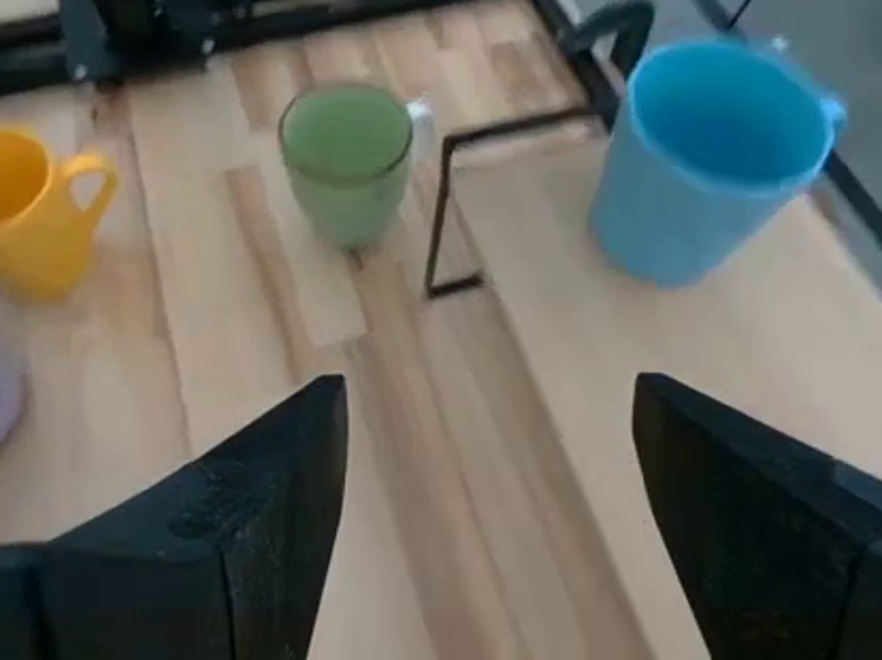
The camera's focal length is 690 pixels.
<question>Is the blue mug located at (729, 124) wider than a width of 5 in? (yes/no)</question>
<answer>No.</answer>
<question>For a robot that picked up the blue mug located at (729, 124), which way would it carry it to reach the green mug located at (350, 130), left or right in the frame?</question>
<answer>left</answer>
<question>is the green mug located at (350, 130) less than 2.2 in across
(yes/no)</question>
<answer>No.</answer>
